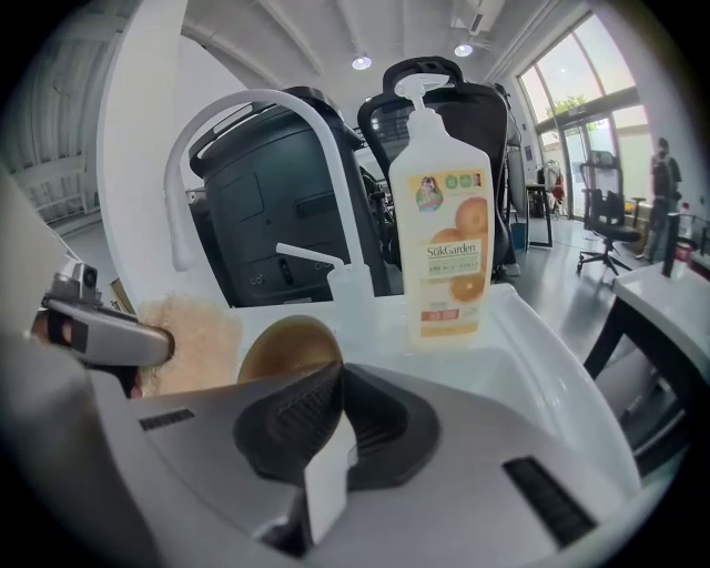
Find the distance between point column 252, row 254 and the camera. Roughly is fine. About 48 cm.
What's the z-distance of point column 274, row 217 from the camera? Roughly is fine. Roughly 43 cm from the viewpoint.
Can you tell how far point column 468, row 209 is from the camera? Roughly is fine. 12 cm, roughly.
